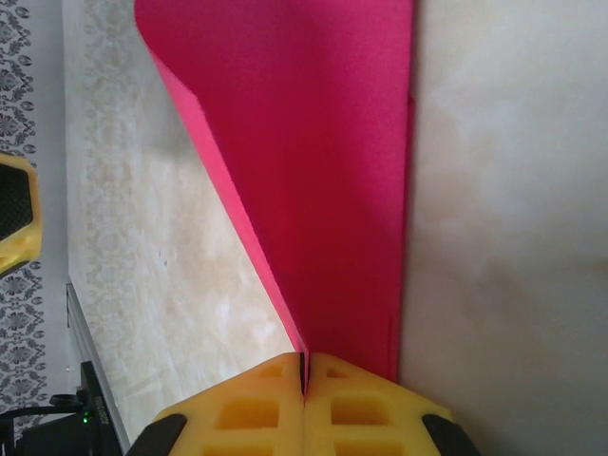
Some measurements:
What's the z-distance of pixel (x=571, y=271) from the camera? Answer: About 5.4cm.
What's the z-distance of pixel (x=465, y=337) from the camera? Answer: About 6.8cm.
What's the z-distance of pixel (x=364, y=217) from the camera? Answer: About 7.8cm.
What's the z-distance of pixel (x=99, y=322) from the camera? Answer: About 37.8cm.
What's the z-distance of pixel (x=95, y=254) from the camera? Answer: About 37.3cm.
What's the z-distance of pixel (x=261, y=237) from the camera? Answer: About 8.7cm.
